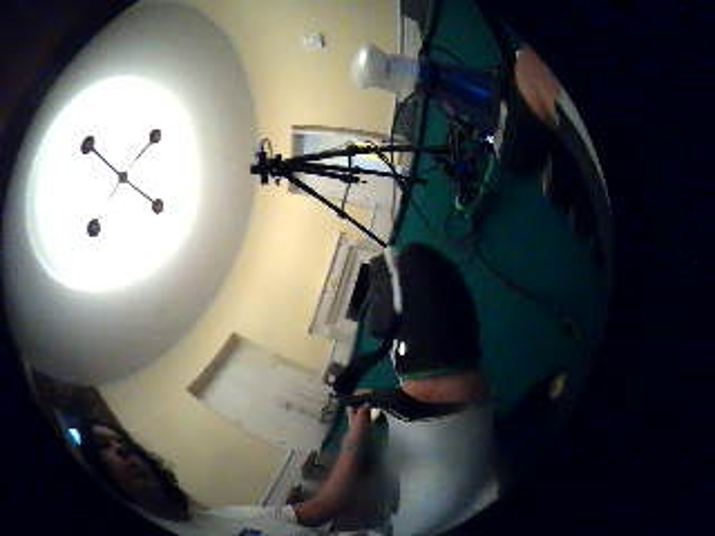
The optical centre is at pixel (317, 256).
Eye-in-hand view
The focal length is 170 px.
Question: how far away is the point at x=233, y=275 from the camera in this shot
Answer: 3683 mm

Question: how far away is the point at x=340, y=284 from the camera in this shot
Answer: 3304 mm

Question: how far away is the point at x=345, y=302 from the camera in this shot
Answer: 3212 mm

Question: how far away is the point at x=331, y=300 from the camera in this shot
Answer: 3248 mm

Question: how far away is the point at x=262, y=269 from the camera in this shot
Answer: 3605 mm

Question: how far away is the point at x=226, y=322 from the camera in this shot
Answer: 3300 mm

